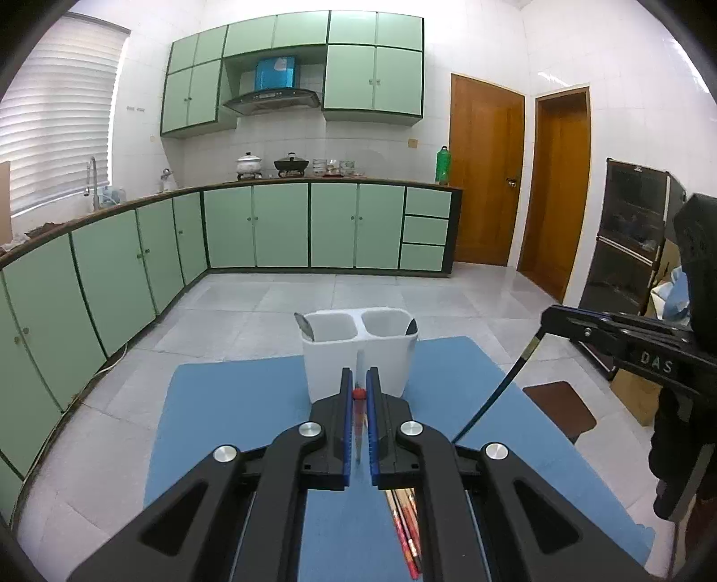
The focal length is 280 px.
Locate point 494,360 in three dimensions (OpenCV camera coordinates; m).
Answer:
(0.713, 0.295, 1.291)

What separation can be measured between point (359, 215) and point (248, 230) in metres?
0.908

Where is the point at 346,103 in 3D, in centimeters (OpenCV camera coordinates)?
(-9.1, -153.5, 169.8)

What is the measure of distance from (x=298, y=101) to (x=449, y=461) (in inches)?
98.53

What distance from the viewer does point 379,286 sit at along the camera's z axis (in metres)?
2.053

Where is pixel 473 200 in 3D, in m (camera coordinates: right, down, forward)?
(1.166, -1.046, 2.480)

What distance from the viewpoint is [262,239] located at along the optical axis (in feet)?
6.885

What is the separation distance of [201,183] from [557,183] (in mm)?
3611

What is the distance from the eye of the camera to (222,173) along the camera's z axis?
227.7 cm

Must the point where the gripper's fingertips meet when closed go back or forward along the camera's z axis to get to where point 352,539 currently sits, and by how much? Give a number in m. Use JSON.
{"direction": "forward", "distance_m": 0.069}

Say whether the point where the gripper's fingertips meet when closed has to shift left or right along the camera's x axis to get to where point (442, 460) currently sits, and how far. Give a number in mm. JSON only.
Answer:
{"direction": "right", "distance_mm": 23}

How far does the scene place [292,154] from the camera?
2.032m

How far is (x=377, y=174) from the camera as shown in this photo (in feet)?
7.775

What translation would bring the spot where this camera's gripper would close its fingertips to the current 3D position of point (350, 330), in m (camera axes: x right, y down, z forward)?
(-0.011, 0.000, 0.229)

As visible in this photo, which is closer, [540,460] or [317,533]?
[317,533]

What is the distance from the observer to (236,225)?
203.3 cm

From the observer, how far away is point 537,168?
213.9 cm

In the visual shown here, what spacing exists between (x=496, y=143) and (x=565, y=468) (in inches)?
114.61

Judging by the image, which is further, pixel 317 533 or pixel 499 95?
pixel 499 95

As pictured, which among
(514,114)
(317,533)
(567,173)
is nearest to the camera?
(317,533)

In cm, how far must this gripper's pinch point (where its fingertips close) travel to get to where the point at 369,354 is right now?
20.5

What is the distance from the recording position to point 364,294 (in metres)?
1.932

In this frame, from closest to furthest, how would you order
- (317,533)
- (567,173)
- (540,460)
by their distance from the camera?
(317,533) → (540,460) → (567,173)

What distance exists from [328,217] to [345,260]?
1.250 feet

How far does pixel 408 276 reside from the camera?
227.1 centimetres

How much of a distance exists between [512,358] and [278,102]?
2.524m

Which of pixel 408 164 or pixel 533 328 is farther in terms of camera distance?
pixel 408 164
